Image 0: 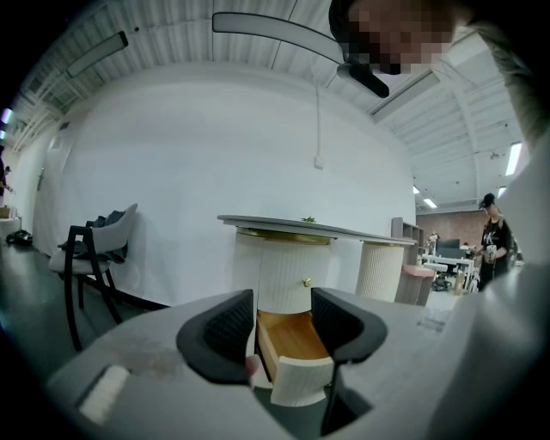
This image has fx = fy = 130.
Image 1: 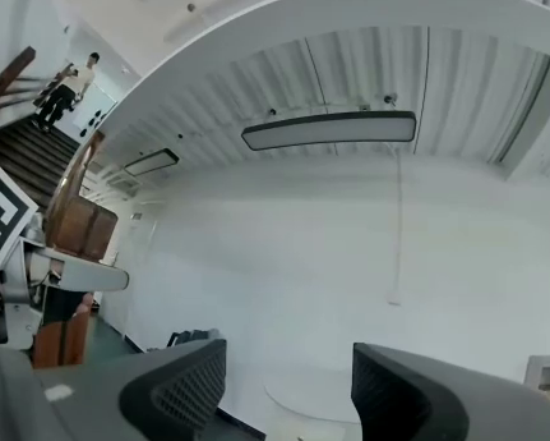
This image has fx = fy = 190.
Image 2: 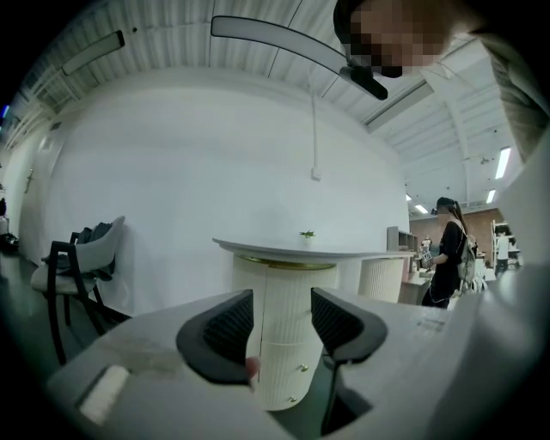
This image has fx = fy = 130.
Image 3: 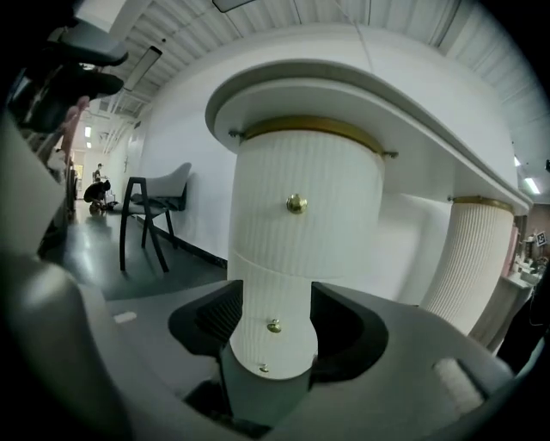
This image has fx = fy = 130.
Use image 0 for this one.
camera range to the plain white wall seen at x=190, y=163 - 73.7cm
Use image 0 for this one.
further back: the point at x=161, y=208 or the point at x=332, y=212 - the point at x=332, y=212
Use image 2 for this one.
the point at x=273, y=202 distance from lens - 85.0cm
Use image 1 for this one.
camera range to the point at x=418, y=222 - 117.2cm
